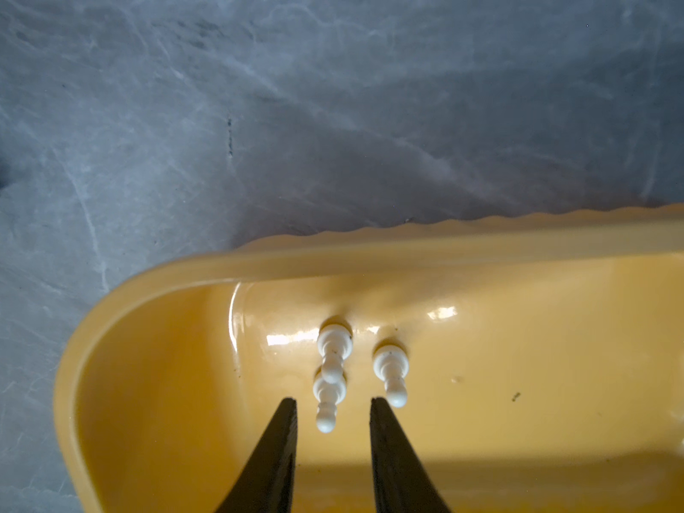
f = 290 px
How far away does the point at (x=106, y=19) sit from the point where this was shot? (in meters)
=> 0.100 meters.
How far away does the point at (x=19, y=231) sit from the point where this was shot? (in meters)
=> 0.124 meters.
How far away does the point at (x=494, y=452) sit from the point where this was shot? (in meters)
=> 0.150 meters.
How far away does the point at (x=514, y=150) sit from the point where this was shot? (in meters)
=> 0.110 meters.
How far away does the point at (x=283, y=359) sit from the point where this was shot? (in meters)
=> 0.135 meters.
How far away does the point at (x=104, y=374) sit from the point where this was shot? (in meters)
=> 0.072 meters.
